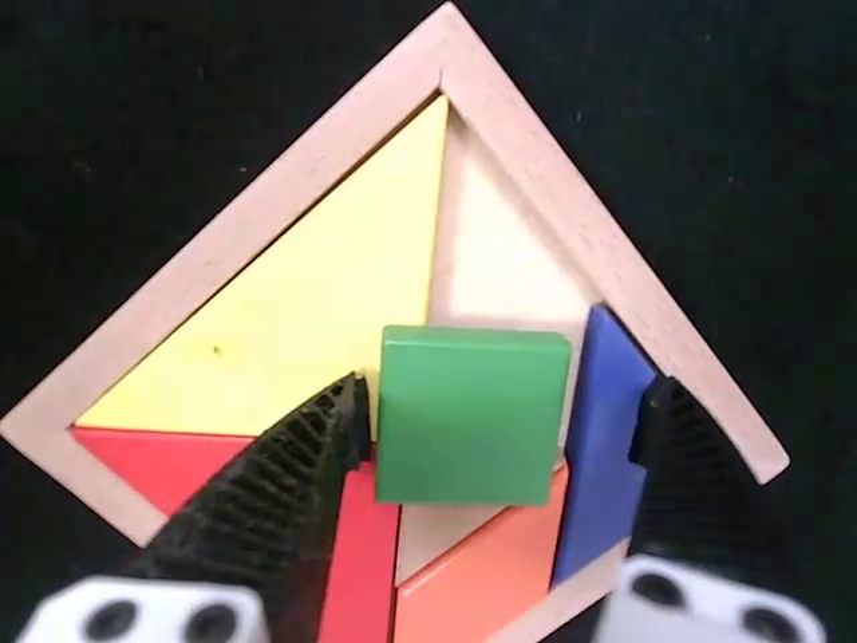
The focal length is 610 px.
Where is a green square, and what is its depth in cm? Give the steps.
Position in the image: (470, 417)
Opposite edges: (377, 413), (561, 422)
Size in pixels = √((561 − 377)² + (422 − 413)²) = 184 px
Physical size ≈ 3.5 cm
Depth = focal length × physical size ÷ size in pixels = 610 × 3.5 ÷ 184 = 11.6 cm
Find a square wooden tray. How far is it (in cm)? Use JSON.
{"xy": [536, 149], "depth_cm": 11.8}
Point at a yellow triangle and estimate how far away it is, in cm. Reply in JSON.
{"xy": [309, 322], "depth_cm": 12.5}
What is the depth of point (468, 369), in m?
0.114
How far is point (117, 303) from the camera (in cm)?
12.5
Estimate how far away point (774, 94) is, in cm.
12.0
